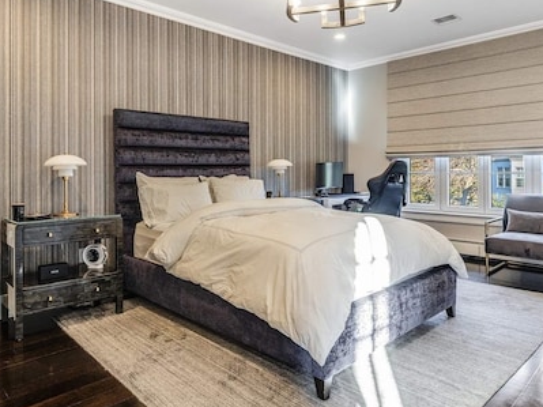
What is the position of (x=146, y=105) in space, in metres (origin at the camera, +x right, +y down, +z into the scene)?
(-1.34, -1.04, 3.98)

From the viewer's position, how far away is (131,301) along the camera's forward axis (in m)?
3.61

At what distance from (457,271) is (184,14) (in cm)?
368

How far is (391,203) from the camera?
5147 millimetres

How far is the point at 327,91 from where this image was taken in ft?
20.9

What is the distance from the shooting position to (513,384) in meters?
2.48

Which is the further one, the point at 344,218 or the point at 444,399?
the point at 344,218

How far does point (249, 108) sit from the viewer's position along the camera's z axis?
512cm

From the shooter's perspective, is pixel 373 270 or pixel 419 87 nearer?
pixel 373 270

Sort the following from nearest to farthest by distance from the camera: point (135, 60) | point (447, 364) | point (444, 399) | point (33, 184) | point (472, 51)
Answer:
1. point (444, 399)
2. point (447, 364)
3. point (33, 184)
4. point (135, 60)
5. point (472, 51)

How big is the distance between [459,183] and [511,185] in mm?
620

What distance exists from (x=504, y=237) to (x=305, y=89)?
318 cm

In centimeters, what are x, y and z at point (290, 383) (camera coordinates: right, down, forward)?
(9, 102, 232)

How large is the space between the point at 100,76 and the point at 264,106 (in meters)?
2.33

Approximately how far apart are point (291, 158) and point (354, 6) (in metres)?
3.03

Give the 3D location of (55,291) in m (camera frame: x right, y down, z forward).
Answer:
(-1.67, 0.68, 2.87)

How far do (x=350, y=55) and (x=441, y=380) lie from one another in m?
4.85

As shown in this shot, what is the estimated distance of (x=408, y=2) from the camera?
13.7 feet

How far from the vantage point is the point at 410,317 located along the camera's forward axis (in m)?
2.91

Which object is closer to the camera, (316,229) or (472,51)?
(316,229)

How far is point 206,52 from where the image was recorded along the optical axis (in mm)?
4532

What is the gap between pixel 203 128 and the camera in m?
4.44

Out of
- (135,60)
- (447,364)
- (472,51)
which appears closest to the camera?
(447,364)
